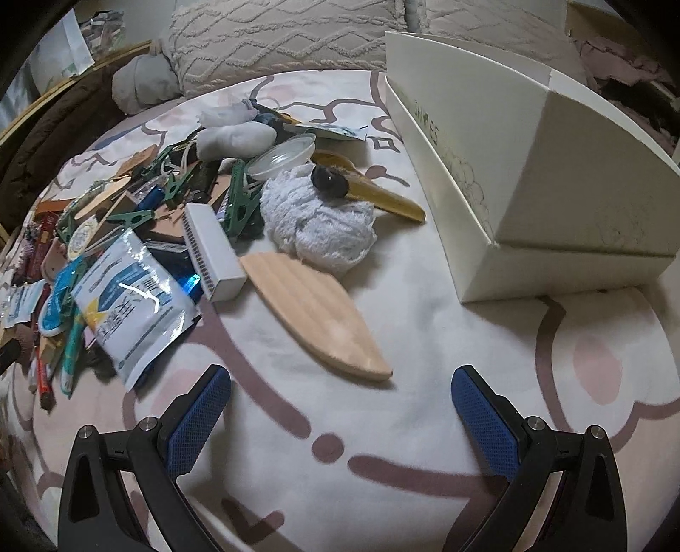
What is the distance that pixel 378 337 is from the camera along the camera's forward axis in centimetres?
12.3

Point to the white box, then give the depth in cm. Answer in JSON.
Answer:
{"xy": [531, 161], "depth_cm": 6.2}

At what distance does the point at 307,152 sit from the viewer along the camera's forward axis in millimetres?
156

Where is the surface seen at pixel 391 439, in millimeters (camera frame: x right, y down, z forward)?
(21, 61, 97)

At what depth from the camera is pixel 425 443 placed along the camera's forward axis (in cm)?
9.4

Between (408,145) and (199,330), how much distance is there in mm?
222

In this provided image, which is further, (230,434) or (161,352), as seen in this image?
(161,352)

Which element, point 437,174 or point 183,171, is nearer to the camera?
point 437,174

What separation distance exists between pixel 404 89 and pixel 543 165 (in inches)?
7.55

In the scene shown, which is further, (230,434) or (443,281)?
(443,281)

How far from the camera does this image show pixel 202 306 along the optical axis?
0.140 m

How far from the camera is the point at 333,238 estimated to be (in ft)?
0.391

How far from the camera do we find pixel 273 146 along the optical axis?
0.178 meters

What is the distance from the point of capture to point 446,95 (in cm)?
10.8

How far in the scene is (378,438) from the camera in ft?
0.319

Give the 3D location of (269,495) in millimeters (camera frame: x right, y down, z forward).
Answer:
(-31, 86, 83)

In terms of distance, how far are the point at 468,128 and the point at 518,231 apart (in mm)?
54

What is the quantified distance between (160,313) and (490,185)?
0.177 m
